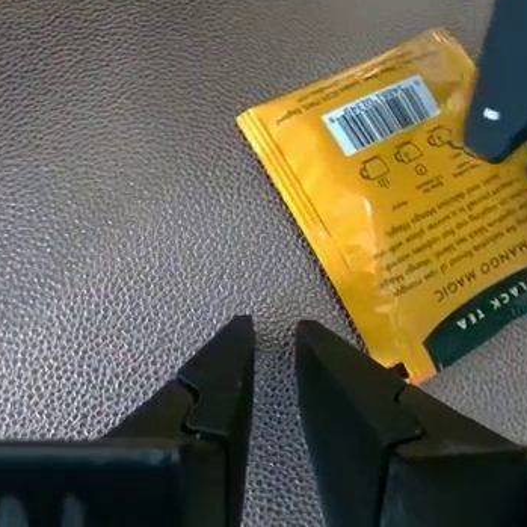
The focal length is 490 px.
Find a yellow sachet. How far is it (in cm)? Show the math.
Pixel: (447, 242)
Edge pixels: (351, 68), (500, 327)
Apparent span = sqrt((500 - 351)^2 + (327 - 68)^2) = 299 px
Real span: about 6.9 cm
Distance = focal length * real span / apparent span = 490 * 6.9 / 299 = 11.3 cm
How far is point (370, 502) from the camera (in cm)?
6.6
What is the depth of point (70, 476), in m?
0.035
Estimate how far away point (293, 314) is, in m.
0.106
